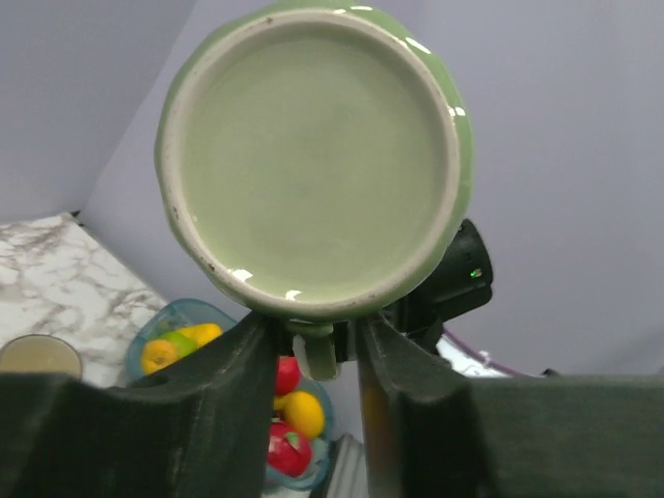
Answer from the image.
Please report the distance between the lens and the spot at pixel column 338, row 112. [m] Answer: approx. 0.092 m
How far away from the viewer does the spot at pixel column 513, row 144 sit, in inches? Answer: approx. 25.1 in
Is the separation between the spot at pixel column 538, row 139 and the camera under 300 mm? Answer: no
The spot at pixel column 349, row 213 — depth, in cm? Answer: approx. 9.7 cm
